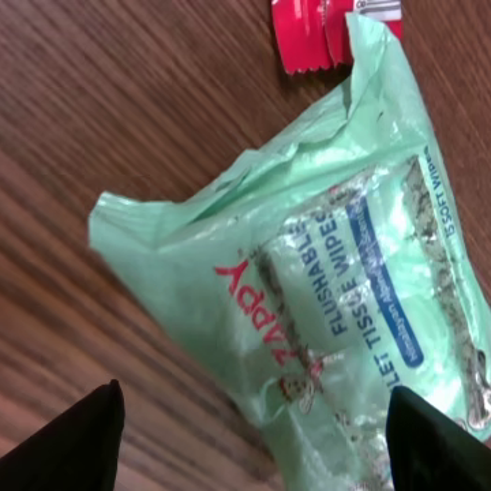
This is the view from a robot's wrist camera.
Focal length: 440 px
Relative to where the gripper currently aims, the mint packet lies 10 millimeters to the right and 28 millimeters up.
Along where the gripper points, the separation between its tips and the mint packet is 8 millimeters.
